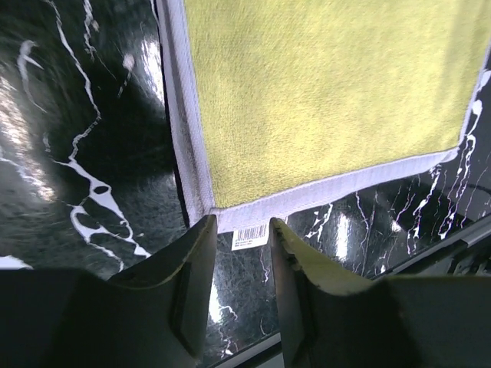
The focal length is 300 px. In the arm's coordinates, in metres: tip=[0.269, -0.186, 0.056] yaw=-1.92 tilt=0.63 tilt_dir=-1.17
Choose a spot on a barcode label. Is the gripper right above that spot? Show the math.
Barcode label: at (251, 236)
Spot straight below the gripper: (214, 195)
Error right in the image: about 0.032 m
Error up in the image: about -0.047 m
Image right, in the arm's axes = (cos(yaw), sin(yaw)) = (cos(-1.92), sin(-1.92)) = (-0.342, -0.940)
Image up, in the arm's axes = (-sin(yaw), cos(yaw)) = (0.940, -0.342)
Move = error right * image right + error up * image up = 0.032 * (-0.342, -0.940) + (-0.047) * (0.940, -0.342) = (-0.055, -0.014) m
Goal = tip + move = (0.269, -0.186) + (-0.055, -0.014) = (0.214, -0.200) m
Length of the move = sqrt((-0.055)^2 + (-0.014)^2) = 0.057 m
Lined up (within 0.02 m)? 0.057 >= 0.02, so no
